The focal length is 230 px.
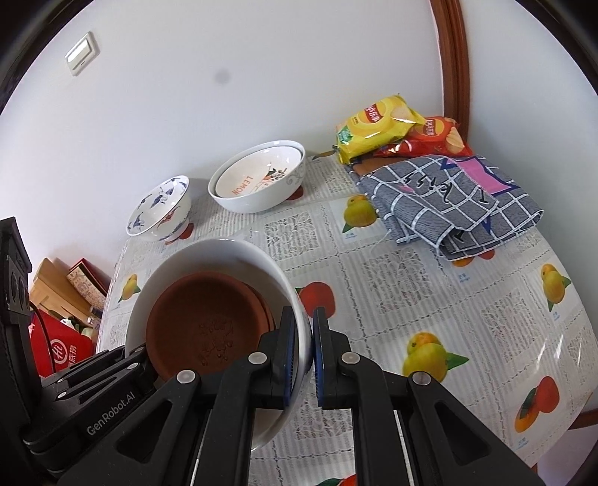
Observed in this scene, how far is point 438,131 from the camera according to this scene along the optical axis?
34.4 cm

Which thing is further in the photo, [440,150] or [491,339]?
[440,150]

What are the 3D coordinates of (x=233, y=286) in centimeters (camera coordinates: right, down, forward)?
(-3.9, 1.8, 12.2)

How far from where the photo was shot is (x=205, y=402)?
6.2 cm

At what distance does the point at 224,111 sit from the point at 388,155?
0.358 meters

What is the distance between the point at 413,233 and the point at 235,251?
241 millimetres

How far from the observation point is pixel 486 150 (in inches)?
16.10

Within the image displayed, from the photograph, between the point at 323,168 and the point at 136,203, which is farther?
the point at 136,203

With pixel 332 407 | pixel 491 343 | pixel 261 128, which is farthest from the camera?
pixel 261 128

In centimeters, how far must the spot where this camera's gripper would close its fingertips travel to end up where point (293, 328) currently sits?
3.5

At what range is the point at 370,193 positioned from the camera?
331mm

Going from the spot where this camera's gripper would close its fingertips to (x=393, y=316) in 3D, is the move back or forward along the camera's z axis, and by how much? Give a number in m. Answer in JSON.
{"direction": "forward", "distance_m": 0.116}

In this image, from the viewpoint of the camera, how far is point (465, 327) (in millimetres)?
209

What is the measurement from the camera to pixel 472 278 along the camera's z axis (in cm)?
23.8

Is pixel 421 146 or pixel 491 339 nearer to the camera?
pixel 491 339

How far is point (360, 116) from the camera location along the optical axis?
1.277ft

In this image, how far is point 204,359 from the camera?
111mm

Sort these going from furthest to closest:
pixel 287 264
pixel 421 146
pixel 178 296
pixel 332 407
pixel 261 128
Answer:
pixel 261 128 → pixel 421 146 → pixel 287 264 → pixel 178 296 → pixel 332 407

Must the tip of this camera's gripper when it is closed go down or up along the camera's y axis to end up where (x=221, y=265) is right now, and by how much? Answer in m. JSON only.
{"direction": "up", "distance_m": 0.030}

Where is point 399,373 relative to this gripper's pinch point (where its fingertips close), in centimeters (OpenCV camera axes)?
(10.0, 8.8, 7.6)

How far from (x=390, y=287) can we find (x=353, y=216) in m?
0.133

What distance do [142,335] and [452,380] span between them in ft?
0.927

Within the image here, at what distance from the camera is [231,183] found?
0.453 metres

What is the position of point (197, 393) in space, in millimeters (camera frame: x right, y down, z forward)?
(-35, 46, 60)

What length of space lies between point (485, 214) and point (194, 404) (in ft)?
1.211

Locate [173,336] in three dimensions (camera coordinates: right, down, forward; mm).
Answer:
(-76, 48, 113)
